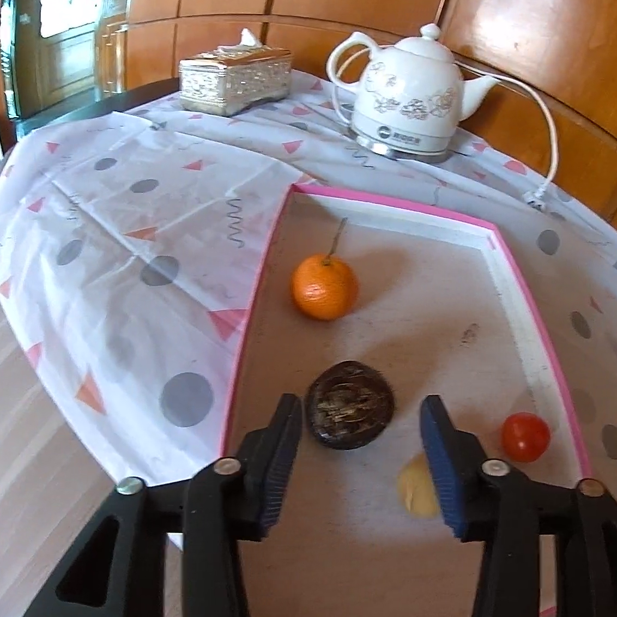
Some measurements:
left or right: which way does the woven tissue box at pixel x=230, y=78 go to reach the dark fruit at pixel x=348, y=403?

Right

Moving the woven tissue box at pixel x=230, y=78 horizontally to reach the pink-rimmed tray at pixel x=445, y=316: right or left?

Right

To reach the red tomato at pixel x=524, y=433, which way would the small tan round fruit at pixel x=417, y=494 need to slide across the image, right or left?

Right

The small tan round fruit at pixel x=417, y=494 is staying where it is; to get the pink-rimmed tray at pixel x=445, y=316 there, must it go farther from the camera or closer to it?

Closer

i need to know: does the red tomato at pixel x=524, y=433 go farther from the camera or closer to the camera when it's moved to the pink-rimmed tray at pixel x=445, y=316?

Farther

If the pink-rimmed tray at pixel x=445, y=316 were pushed to the dark fruit at pixel x=348, y=403, would it move closer to the viewer or farther from the viewer?

Closer

If a person carried the small tan round fruit at pixel x=417, y=494 to the woven tissue box at pixel x=230, y=78, would they be moving it farther from the camera or closer to the camera?

Farther

Regarding the picture, is the small tan round fruit at pixel x=417, y=494 down or up from the pink-rimmed tray at pixel x=445, y=316?

Down

